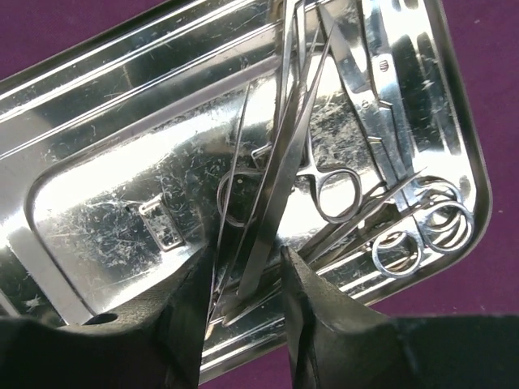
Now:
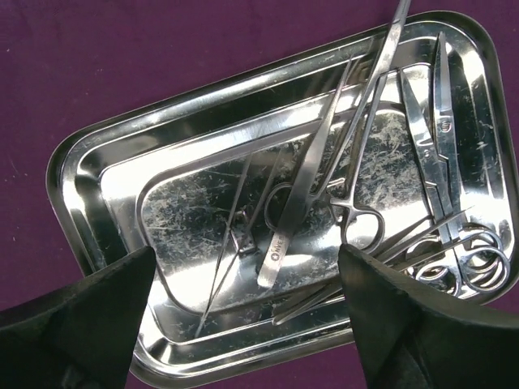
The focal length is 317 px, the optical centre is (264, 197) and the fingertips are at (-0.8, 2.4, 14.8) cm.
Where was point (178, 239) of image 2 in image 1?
[87, 245]
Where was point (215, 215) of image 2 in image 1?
[126, 209]
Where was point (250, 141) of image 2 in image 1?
[153, 113]
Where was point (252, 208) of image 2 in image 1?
[170, 195]
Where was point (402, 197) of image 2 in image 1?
[345, 157]
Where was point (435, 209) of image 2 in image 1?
[383, 167]
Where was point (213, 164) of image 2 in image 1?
[112, 148]
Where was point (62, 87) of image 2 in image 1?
out of view
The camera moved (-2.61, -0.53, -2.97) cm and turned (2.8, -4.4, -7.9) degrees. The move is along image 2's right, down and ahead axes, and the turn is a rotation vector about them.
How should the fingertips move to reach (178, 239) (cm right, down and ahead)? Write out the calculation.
In image 1: (87, 245)
Lens distortion: small
With the camera's turn undone = (87, 245) rotated by (-2.8, 4.4, 7.9) degrees = (111, 236)
Disparity in x = 111 - 178 = -67 px
Pixels from centre = 111 - 264 = -153 px
Depth = (focal length * move right - pixels from centre * move ahead) / disparity = (317 * (-2.61) - (-153) * (-2.97)) / (-67) = (-827.37 - 454.41) / (-67) = -1281.78 / (-67) = 19.1 cm
Right of the camera = (x - centre x) * depth / focal length = (178 - 264) * 19.1 / 317 = -5.2 cm
Down from the camera = (y - centre y) * depth / focal length = (239 - 197) * 19.1 / 317 = 2.5 cm
Offset = (right, down, depth) - fingertips = (-5.2, 2.5, 19.1) - (-0.8, 2.4, 14.8) = (-4.4, 0.1, 4.3) cm
Would the fingertips close on that exact spot? no
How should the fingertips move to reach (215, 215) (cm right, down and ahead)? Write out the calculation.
In image 1: (126, 209)
Lens distortion: small
With the camera's turn undone = (126, 209) rotated by (-2.8, 4.4, 7.9) degrees = (152, 207)
Disparity in x = 152 - 215 = -63 px
Pixels from centre = 152 - 264 = -112 px
Depth = (focal length * move right - pixels from centre * move ahead) / disparity = (317 * (-2.61) - (-112) * (-2.97)) / (-63) = (-827.37 - 332.64) / (-63) = -1160.01 / (-63) = 18.4 cm
Right of the camera = (x - centre x) * depth / focal length = (215 - 264) * 18.4 / 317 = -2.8 cm
Down from the camera = (y - centre y) * depth / focal length = (215 - 197) * 18.4 / 317 = 1.0 cm
Offset = (right, down, depth) - fingertips = (-2.8, 1.0, 18.4) - (-0.8, 2.4, 14.8) = (-2.0, -1.4, 3.6) cm
Would the fingertips close on that exact spot? no
